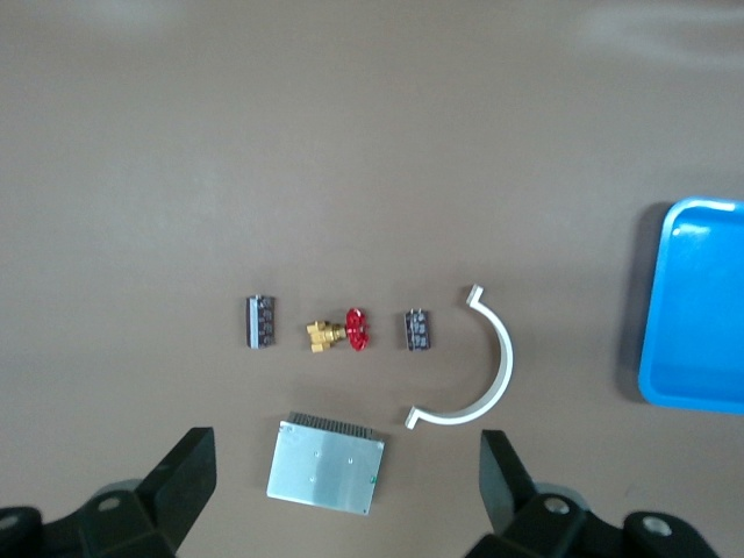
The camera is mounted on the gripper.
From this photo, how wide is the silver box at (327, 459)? Around 12.8 centimetres
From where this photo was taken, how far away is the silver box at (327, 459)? Around 55.2 centimetres
